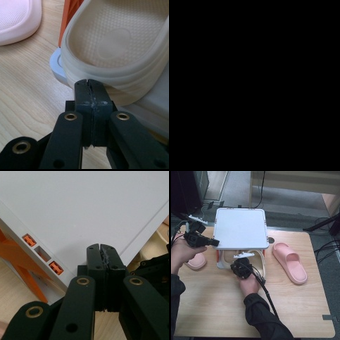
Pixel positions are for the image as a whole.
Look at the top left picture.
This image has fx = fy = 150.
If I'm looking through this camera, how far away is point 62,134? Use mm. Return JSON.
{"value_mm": 60}
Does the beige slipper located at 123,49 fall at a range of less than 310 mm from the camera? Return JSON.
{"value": true}
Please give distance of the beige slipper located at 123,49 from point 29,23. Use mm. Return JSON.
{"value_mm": 139}
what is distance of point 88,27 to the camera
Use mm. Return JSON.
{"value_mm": 135}
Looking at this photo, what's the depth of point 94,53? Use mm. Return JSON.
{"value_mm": 131}
